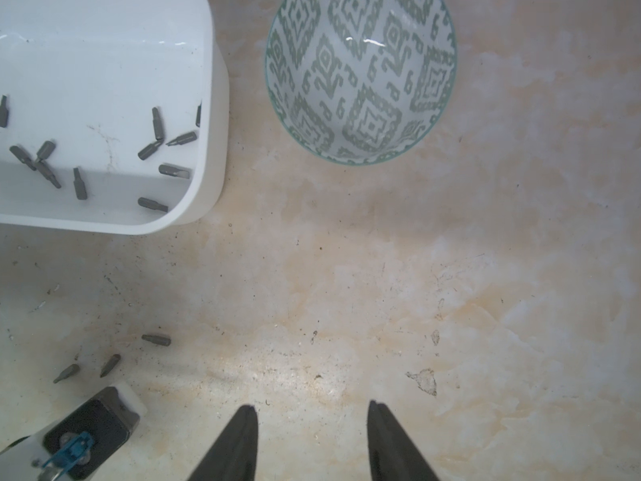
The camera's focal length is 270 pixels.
Prompt: 10 in: is the storage box located at x=213, y=125 farther than that from the camera? Return a boolean.
Response: False

Prompt: What is the distance between the camera and the spot at pixel x=388, y=73? (in inches) Roughly is fine. Leave out the unit.
Response: 8

Prompt: Can you tell how far the spot at pixel x=526, y=130 is from the camera? (in inches) Roughly is fine. Leave out the unit.
Response: 9

Prompt: Estimate the distance between the camera and the spot at pixel x=602, y=62. (in inches) Roughly is fine. Leave out the unit.
Response: 9

